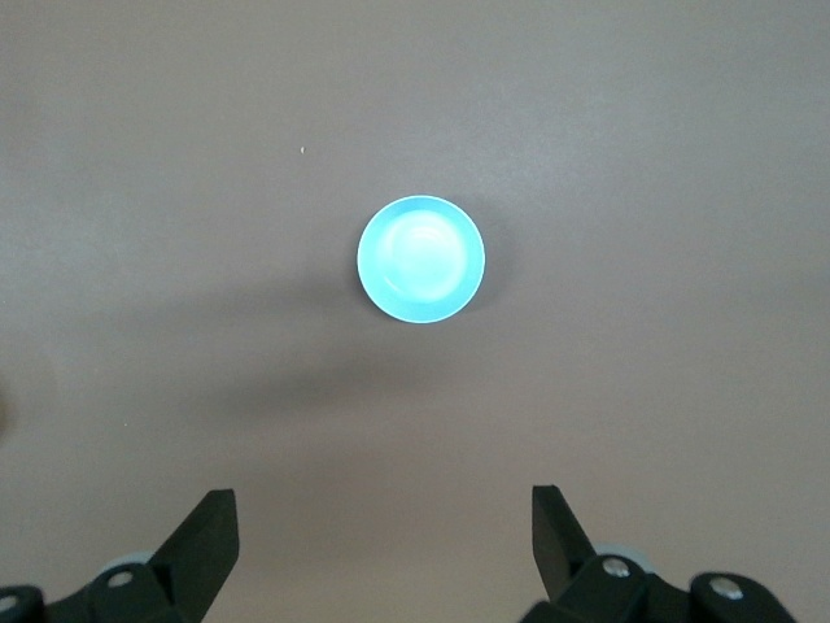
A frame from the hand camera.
Estimate the sideways and vertical offset of the blue bowl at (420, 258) from the gripper's line of sight. Measure in mm. A rough figure will do. Tell me briefly.
Shift 17 millimetres to the right and 74 millimetres up.
Determine if the end effector, advanced 270 millimetres along its pointing direction, would still be short of the blue bowl.
yes
